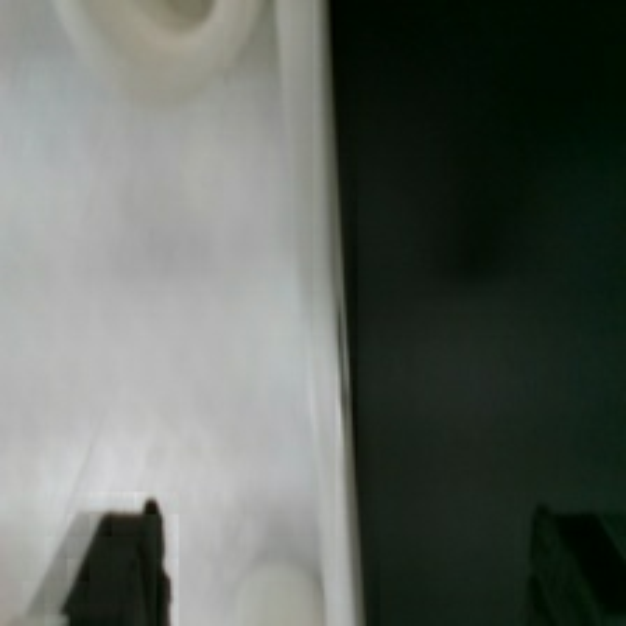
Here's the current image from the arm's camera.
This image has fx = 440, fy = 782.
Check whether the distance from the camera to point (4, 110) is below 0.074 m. no
